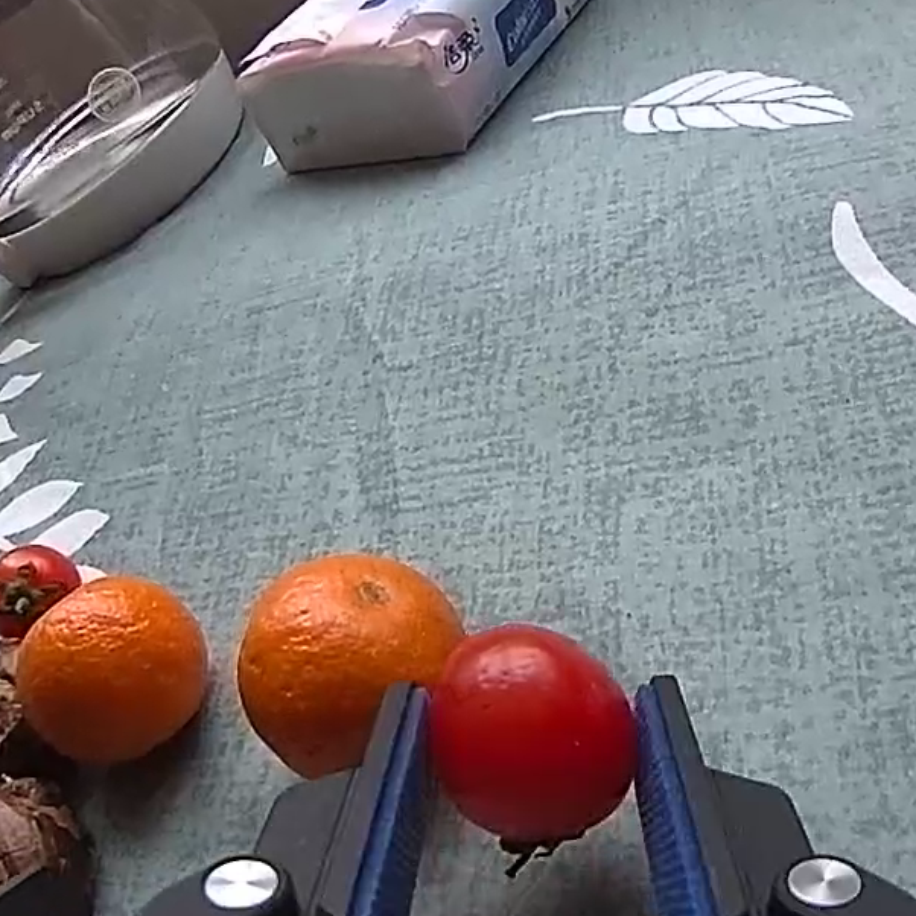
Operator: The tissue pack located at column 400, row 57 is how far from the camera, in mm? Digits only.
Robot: 282
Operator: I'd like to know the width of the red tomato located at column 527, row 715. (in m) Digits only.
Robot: 0.026
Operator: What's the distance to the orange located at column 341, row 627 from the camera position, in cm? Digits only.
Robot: 13.8
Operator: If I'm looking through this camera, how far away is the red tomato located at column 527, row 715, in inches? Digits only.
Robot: 4.3
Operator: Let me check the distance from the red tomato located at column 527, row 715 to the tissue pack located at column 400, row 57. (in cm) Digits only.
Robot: 24.1
